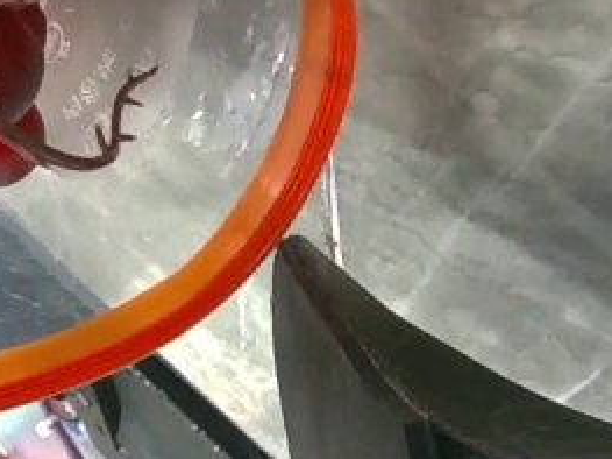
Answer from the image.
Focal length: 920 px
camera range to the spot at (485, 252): 15.7 cm
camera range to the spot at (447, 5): 13.0 cm
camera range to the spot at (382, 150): 16.1 cm
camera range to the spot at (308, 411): 12.0 cm
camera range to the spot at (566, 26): 11.8 cm
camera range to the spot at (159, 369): 35.1 cm
